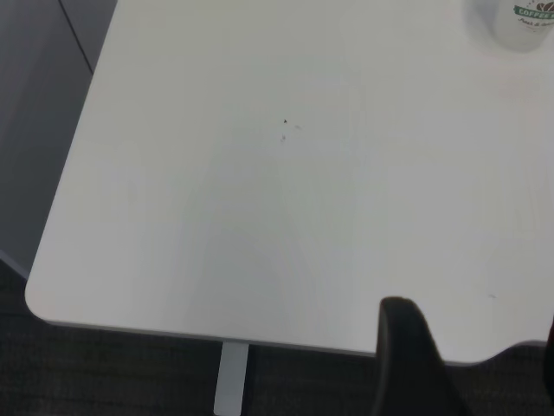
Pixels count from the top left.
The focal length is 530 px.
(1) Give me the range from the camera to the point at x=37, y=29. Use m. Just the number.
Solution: 0.918
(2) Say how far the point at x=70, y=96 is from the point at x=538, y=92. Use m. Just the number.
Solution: 0.875
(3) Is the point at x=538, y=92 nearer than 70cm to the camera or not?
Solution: yes
